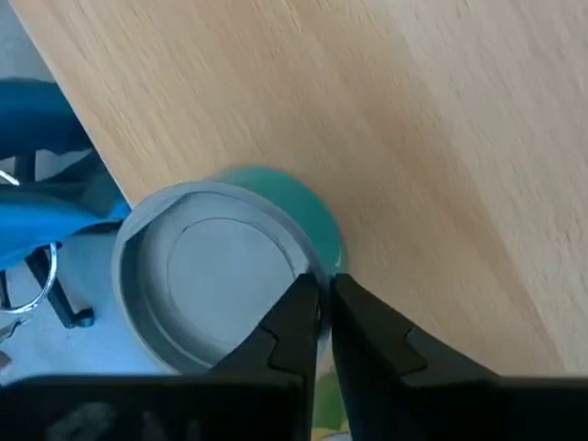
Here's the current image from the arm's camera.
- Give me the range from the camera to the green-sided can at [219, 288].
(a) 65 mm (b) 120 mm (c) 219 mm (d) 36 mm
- (b)
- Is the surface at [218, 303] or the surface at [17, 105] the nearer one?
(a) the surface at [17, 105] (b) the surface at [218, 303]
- (b)
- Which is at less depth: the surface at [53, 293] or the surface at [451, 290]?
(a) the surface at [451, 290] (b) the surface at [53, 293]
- (a)
